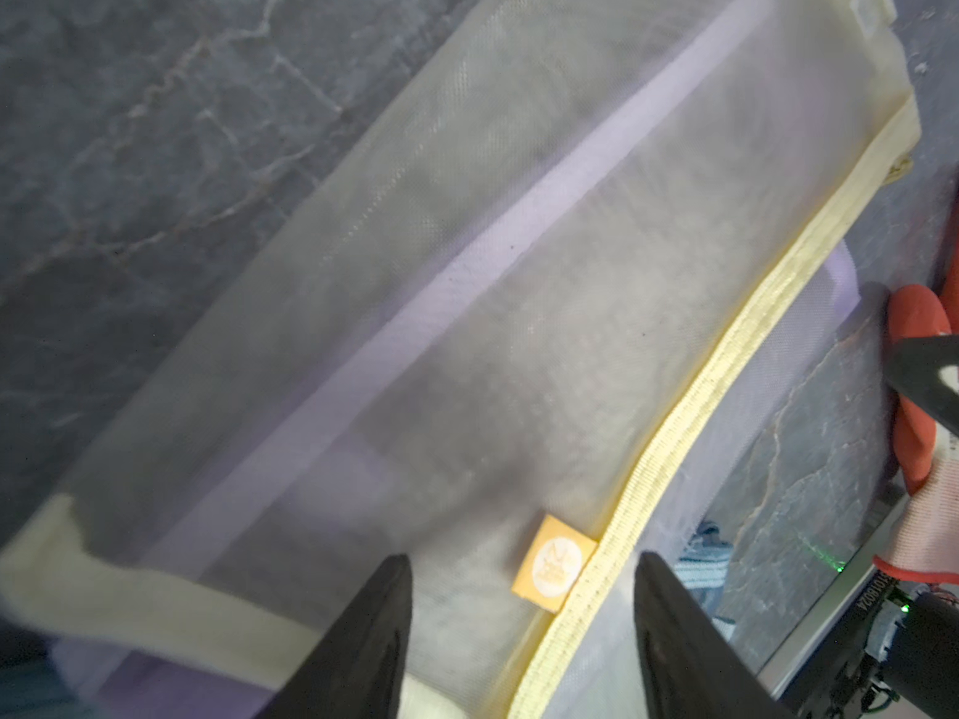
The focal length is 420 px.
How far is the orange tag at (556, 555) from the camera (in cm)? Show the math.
Actual span ≈ 2.5 cm
Edge pixels: (531, 602), (572, 528)
Span in the image = sqrt((572 - 531)^2 + (602 - 528)^2) = 85 px
Depth = focal length * actual span / span in the image = 420 * 2.5 / 85 = 12.4 cm
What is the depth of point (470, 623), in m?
0.123
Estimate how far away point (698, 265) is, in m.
0.127
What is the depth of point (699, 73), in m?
0.116
